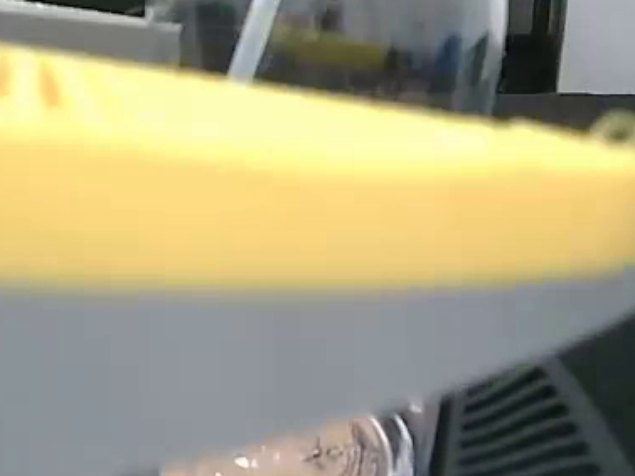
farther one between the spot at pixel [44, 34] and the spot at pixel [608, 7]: the spot at pixel [608, 7]
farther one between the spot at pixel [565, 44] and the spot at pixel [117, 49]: the spot at pixel [565, 44]
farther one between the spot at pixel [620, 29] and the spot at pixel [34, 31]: the spot at pixel [620, 29]
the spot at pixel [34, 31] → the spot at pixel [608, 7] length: 165.9 cm
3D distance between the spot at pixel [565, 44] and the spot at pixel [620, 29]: 14.1 cm
